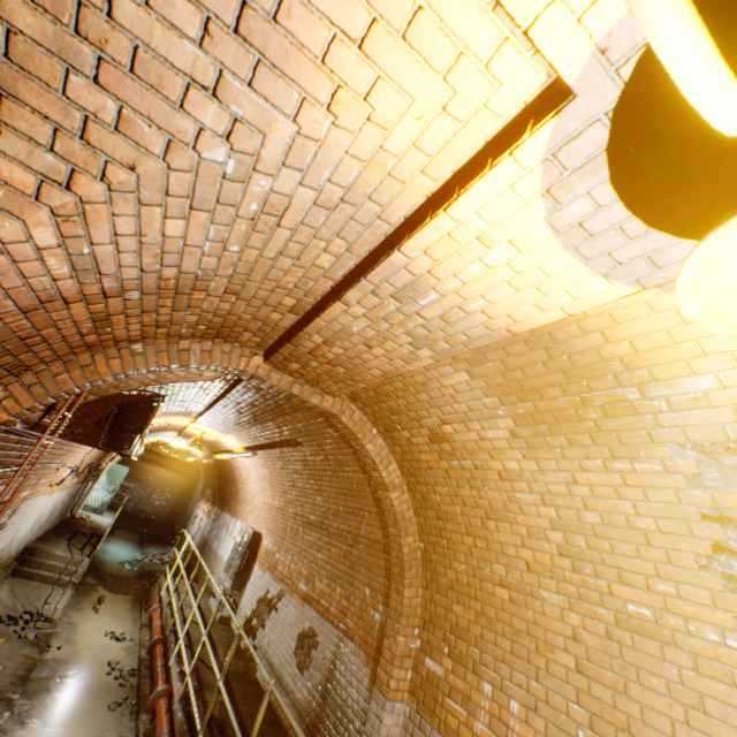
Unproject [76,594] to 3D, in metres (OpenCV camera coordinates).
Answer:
(-7.65, 5.93, 9.66)

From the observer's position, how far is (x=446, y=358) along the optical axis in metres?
2.43

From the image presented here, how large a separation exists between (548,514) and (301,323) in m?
2.35

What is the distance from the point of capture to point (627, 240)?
4.25 ft

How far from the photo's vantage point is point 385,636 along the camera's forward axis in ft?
12.9

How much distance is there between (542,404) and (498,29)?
1.97 metres

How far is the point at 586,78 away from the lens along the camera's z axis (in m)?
0.94

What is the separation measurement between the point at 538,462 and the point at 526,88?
230 centimetres

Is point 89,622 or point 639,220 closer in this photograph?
point 639,220

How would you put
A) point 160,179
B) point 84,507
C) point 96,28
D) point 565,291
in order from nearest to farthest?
point 96,28 → point 160,179 → point 565,291 → point 84,507

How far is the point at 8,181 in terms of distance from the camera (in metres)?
1.28

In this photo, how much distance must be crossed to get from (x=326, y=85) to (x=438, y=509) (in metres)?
3.63

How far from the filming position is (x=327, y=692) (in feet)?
15.3

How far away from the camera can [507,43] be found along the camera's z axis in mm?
1007

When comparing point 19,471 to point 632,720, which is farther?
point 19,471

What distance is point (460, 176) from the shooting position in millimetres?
1403

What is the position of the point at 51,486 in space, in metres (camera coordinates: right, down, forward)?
(-6.55, 2.44, 7.61)

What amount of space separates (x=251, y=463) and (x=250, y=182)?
374 inches

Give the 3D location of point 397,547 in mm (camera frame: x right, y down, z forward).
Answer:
(326, 1987, 4090)

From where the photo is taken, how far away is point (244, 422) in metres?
6.78

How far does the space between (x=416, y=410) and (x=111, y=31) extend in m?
2.93

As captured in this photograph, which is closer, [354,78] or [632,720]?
[354,78]

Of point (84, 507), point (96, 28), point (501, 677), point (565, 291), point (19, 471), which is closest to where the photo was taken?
point (96, 28)
